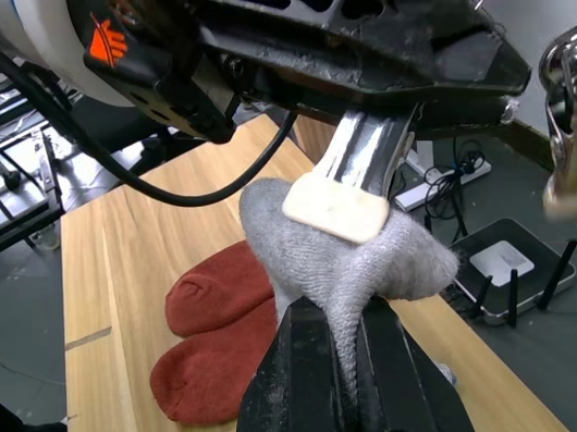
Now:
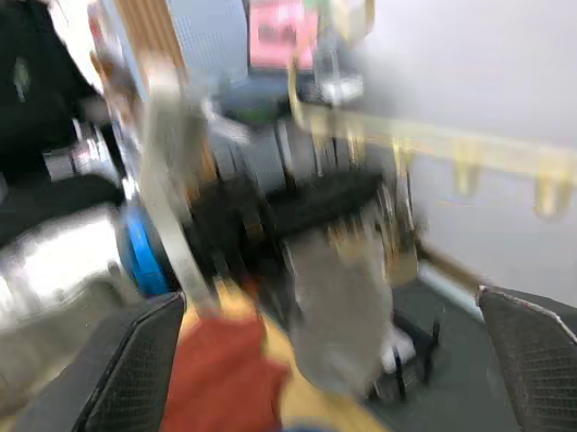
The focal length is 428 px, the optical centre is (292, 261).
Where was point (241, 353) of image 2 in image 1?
hidden
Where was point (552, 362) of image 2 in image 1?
on the gripper
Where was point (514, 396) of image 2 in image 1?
on the gripper
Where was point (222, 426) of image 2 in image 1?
hidden
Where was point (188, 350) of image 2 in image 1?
hidden
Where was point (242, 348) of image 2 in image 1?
hidden
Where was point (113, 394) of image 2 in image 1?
on the gripper
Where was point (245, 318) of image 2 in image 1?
hidden
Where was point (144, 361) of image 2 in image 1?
on the gripper
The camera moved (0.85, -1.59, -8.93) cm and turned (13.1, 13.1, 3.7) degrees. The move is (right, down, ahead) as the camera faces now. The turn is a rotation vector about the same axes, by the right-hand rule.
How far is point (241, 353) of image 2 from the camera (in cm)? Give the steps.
Same point in image 1: hidden, so can't triangulate
Depth: about 44.9 cm
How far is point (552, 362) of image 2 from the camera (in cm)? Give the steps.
Same point in image 1: it moves with the camera, so can't triangulate
Depth: about 7.6 cm
